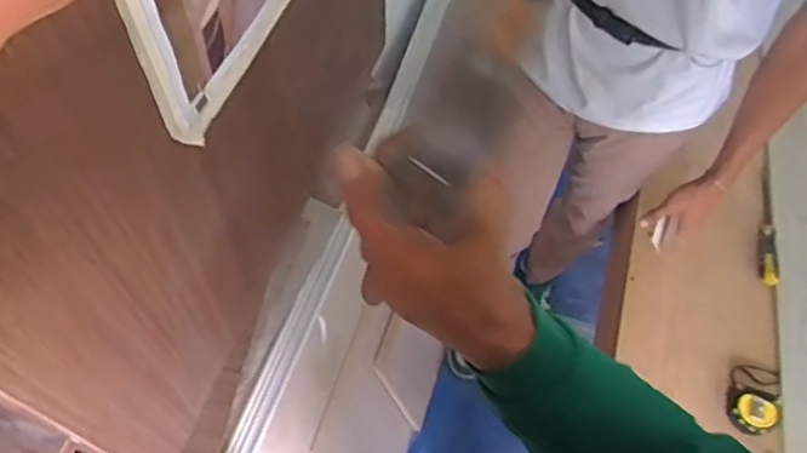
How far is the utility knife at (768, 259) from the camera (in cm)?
119.0
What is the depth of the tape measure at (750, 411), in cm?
103.8
